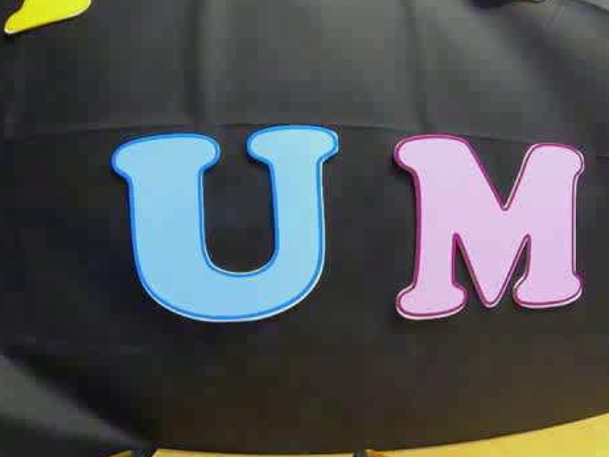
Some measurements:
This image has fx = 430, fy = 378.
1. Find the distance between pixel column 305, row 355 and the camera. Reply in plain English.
Measured from the camera, pixel column 305, row 355 is 658 millimetres away.
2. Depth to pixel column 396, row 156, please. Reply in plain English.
Measured from the camera, pixel column 396, row 156 is 639 millimetres away.
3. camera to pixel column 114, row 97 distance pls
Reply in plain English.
Relative to the camera, pixel column 114, row 97 sits at a depth of 589 millimetres.
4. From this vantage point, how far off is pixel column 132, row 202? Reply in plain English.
Pixel column 132, row 202 sits 593 millimetres from the camera.
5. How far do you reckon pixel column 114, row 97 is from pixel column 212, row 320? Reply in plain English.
Pixel column 114, row 97 and pixel column 212, row 320 are 427 millimetres apart.
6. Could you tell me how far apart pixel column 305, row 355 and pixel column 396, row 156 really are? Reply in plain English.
The vector from pixel column 305, row 355 to pixel column 396, row 156 has a length of 388 millimetres.
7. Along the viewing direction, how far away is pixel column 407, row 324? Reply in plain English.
The depth at pixel column 407, row 324 is 662 millimetres.
